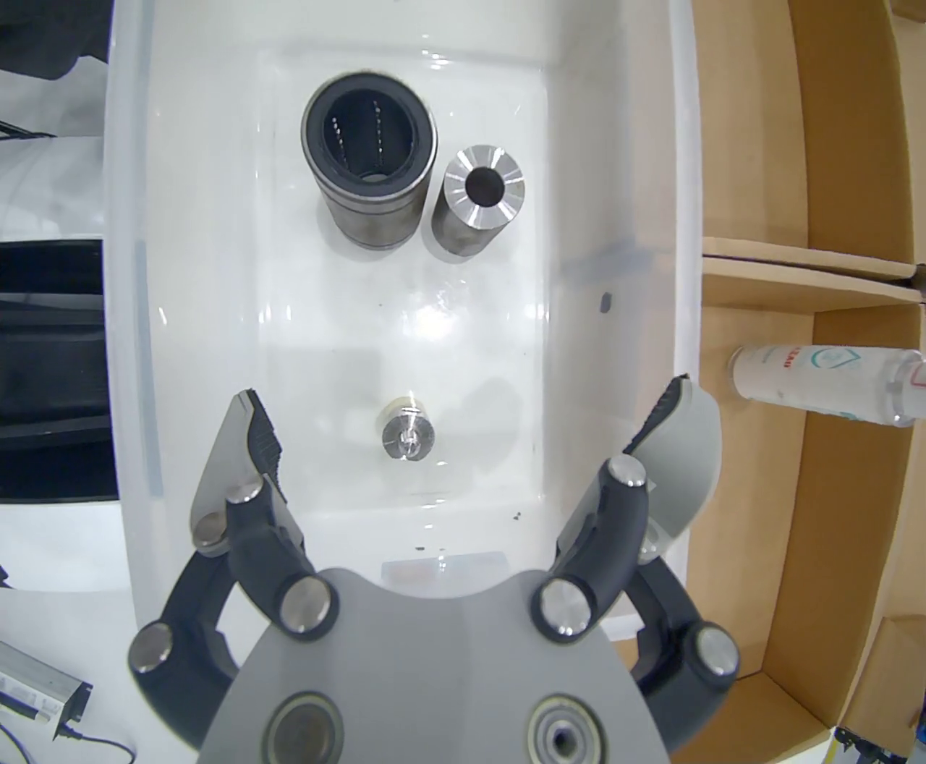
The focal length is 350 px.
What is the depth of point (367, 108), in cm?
13.6
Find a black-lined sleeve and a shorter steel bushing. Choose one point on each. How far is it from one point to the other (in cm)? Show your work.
Black-lined sleeve: pixel (370, 166), depth ~ 17.2 cm
Shorter steel bushing: pixel (477, 198), depth ~ 16.4 cm
Difference across the image ~ 5.7 cm
Depth difference = 17.2 - 16.4 = 0.8 cm
Straight-line distance = sqrt(difference across the image**2 + depth difference**2) = sqrt(5.7**2 + 0.8**2) = 5.8 cm
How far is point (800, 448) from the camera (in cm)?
25.3
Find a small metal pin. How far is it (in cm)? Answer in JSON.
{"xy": [407, 437], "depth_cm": 16.6}
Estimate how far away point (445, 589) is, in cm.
22.2
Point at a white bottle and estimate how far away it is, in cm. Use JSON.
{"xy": [817, 384], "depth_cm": 17.9}
